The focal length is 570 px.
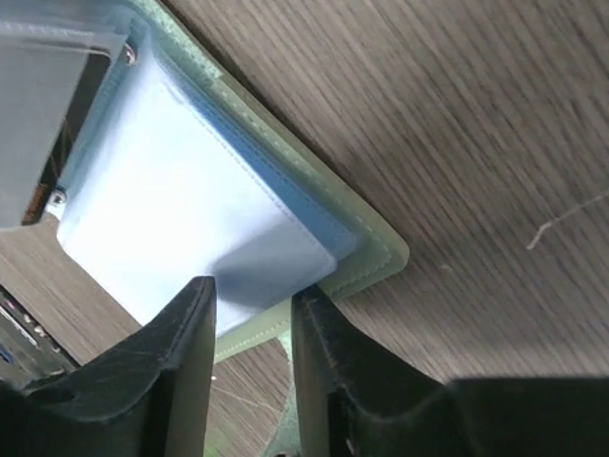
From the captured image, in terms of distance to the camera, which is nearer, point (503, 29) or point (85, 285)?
point (503, 29)

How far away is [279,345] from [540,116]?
110mm

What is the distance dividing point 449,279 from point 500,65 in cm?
5.1

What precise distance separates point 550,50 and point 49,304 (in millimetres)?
228

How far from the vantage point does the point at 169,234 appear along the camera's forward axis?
0.14 meters

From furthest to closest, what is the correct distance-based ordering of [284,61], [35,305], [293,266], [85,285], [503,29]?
[35,305], [85,285], [293,266], [284,61], [503,29]

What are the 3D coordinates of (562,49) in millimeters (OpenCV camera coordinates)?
(39, -27, 89)

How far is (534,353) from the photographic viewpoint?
0.13 metres

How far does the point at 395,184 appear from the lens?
0.12 metres

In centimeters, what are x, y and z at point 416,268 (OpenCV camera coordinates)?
(2.5, 0.9, 13.2)

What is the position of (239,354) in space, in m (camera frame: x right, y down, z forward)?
(-0.023, 0.043, 0.196)

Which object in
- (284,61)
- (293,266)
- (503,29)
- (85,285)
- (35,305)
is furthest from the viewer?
(35,305)

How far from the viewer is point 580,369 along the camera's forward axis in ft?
0.42

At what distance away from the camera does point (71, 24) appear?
10.7 centimetres

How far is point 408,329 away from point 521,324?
0.093 ft

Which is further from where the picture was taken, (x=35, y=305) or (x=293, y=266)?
(x=35, y=305)

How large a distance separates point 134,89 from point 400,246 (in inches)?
2.71

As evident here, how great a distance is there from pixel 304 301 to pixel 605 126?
2.55 inches

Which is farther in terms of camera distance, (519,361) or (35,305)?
(35,305)

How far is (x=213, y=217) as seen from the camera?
136 millimetres

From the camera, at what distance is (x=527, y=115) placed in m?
0.10

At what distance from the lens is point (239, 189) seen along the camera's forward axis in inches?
5.03

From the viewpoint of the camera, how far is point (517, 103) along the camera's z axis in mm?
98
